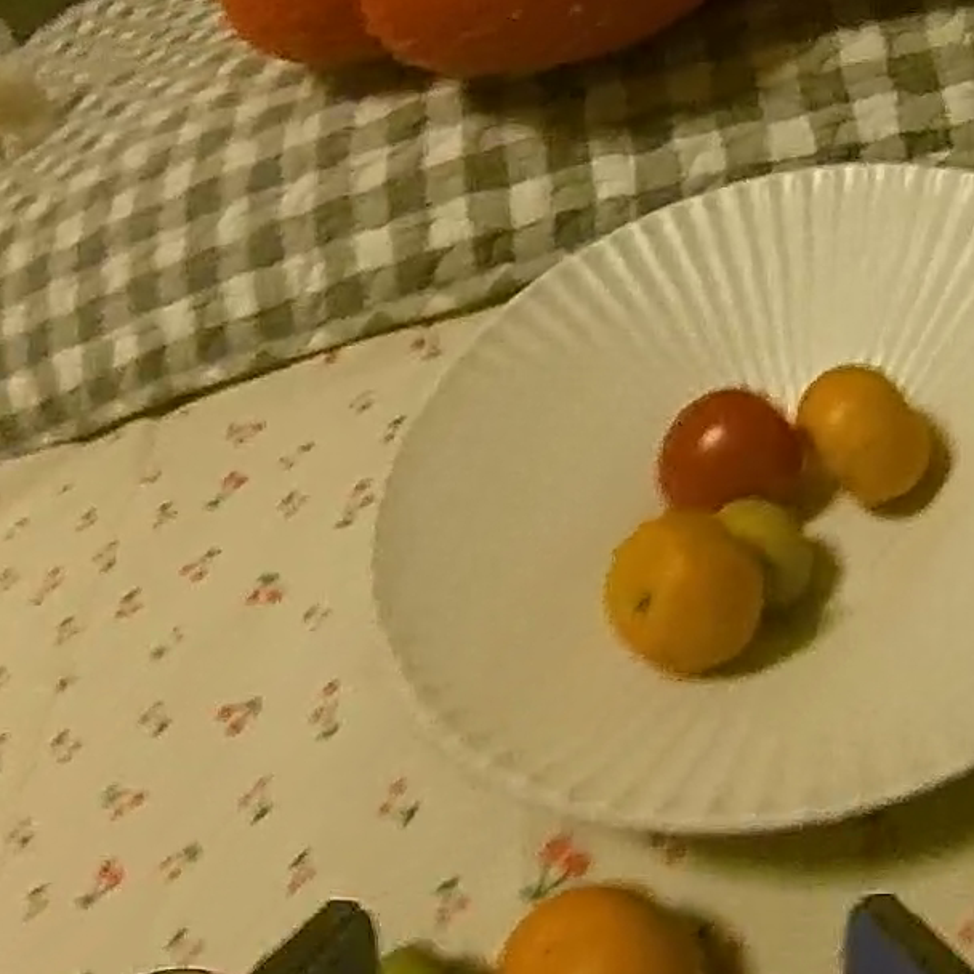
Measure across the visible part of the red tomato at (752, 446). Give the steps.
Actual size ≈ 3.8 cm
Opposite edges: (657, 457), (808, 440)
Size in pixels = √((808 − 657)² + (457 − 440)²) = 152 px
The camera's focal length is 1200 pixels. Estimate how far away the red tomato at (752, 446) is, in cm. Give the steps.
Depth = focal length × actual size / size in pixels = 1200 × 3.8 / 152 = 30.0 cm
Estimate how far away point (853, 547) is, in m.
0.295
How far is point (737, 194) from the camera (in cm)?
33.9
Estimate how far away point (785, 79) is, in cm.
37.1
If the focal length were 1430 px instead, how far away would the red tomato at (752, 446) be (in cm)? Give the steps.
Depth = focal length × actual size / size in pixels = 1430 × 3.8 / 152 = 35.8 cm
